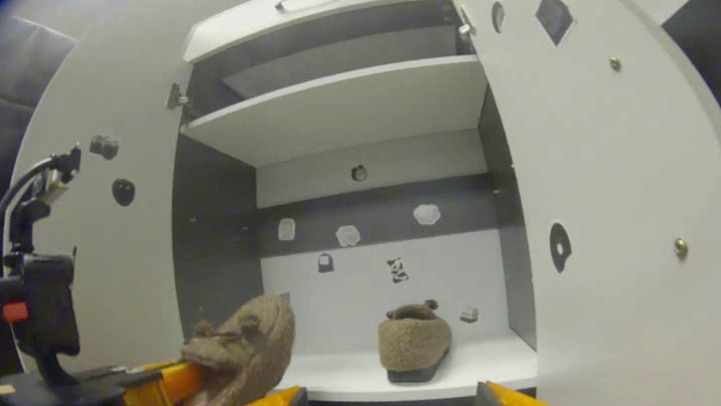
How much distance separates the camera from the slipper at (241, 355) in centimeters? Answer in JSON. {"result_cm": 22.7}
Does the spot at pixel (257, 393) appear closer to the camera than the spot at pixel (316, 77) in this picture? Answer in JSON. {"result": true}
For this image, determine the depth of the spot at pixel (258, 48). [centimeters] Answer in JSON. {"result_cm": 52.1}
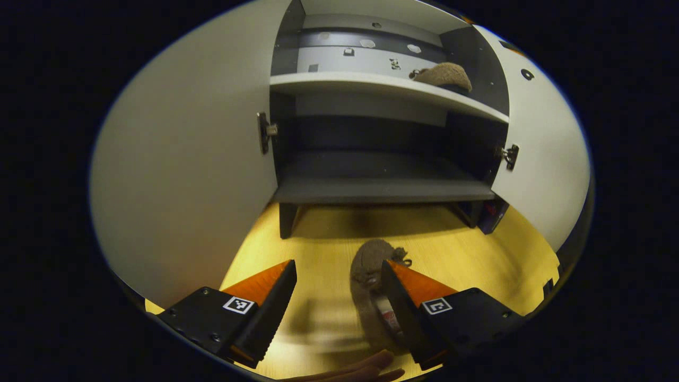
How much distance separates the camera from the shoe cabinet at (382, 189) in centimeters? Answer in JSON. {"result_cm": 29.7}
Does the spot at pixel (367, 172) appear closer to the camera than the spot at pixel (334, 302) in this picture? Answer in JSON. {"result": false}
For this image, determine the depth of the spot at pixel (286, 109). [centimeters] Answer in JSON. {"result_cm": 33.2}
